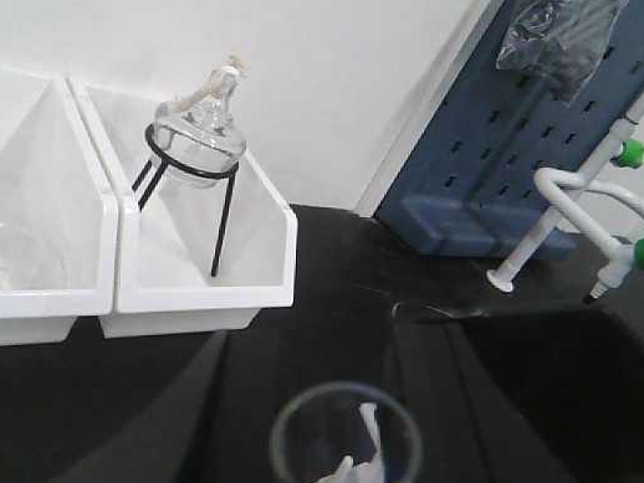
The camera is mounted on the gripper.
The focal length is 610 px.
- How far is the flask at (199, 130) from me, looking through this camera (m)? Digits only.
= 0.490
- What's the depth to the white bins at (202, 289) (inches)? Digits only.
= 18.9
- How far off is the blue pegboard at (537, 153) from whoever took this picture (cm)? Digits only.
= 95.9
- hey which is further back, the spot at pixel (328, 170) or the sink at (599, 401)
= sink at (599, 401)
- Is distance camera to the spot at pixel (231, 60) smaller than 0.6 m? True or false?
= True
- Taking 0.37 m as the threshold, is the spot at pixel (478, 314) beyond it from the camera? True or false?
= True
